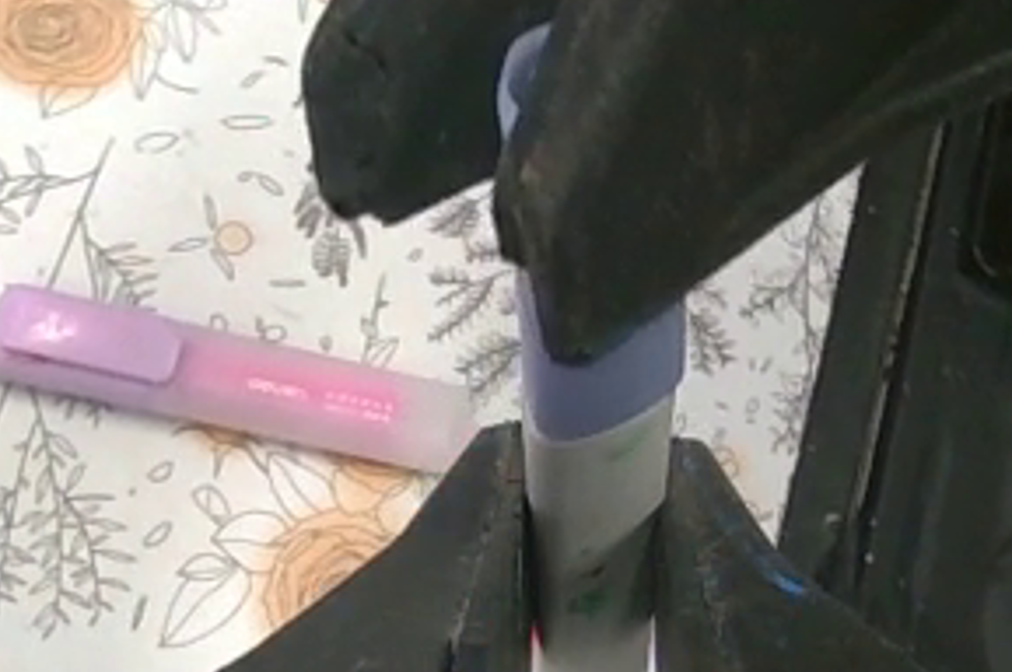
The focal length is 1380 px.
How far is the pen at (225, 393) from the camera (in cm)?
33.4
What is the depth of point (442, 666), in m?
0.083
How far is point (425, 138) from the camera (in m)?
0.083
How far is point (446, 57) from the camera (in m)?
0.081
